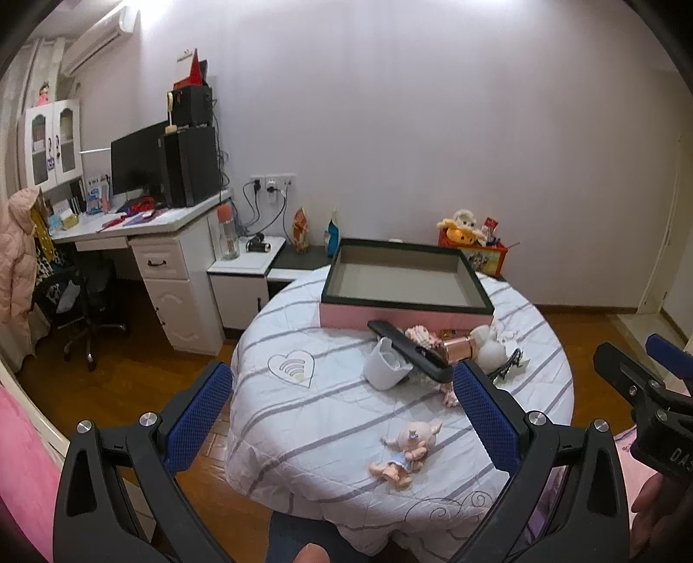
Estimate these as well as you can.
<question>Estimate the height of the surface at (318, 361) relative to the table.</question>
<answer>Its height is 0.0 cm.</answer>
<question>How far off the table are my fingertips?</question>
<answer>The tips are 18.9 cm up.</answer>
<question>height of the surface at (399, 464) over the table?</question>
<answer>It's 2.9 cm up.</answer>
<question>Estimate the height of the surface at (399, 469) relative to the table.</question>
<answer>Its height is 2.2 cm.</answer>
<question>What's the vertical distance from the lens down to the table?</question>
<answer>The camera is at 28.8 cm.</answer>
